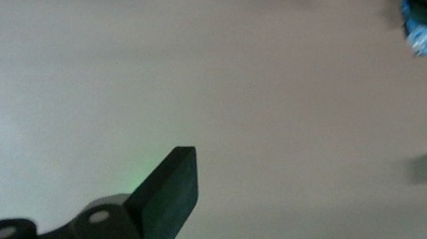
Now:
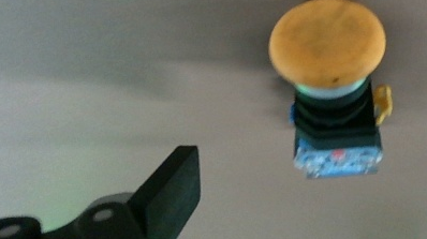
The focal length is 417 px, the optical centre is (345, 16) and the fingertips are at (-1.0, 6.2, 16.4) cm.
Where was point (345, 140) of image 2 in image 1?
out of view
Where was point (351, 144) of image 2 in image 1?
out of view
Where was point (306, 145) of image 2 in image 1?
[416, 24]
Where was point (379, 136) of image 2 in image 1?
out of view
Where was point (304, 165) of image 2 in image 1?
[412, 44]
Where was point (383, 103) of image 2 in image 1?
out of view
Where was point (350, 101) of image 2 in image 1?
out of view
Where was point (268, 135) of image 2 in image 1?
[377, 34]
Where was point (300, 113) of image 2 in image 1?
out of view
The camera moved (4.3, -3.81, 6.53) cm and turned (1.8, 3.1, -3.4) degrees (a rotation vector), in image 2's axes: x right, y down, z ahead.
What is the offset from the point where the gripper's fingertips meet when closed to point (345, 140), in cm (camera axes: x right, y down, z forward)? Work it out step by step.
In image 1: out of view, so can't triangulate
Depth by eye ~ 16.1 cm
Right of the camera = (x - centre x) * depth / focal length = (345 - 345) * 16.1 / 417 = 0.0 cm
Down from the camera = (y - centre y) * depth / focal length = (140 - 16) * 16.1 / 417 = 4.8 cm
Offset = (right, down, depth) - fingertips = (0.0, 4.8, 16.1) - (-1.0, 6.2, 16.4) = (1.0, -1.4, -0.3) cm
Between the fingers? maybe
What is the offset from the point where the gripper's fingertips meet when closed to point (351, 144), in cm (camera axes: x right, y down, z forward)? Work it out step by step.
In image 1: out of view, so can't triangulate
Depth by eye ~ 16.3 cm
Right of the camera = (x - centre x) * depth / focal length = (351 - 345) * 16.3 / 417 = 0.2 cm
Down from the camera = (y - centre y) * depth / focal length = (144 - 16) * 16.3 / 417 = 5.0 cm
Offset = (right, down, depth) - fingertips = (0.2, 5.0, 16.3) - (-1.0, 6.2, 16.4) = (1.2, -1.2, -0.1) cm
Between the fingers? maybe
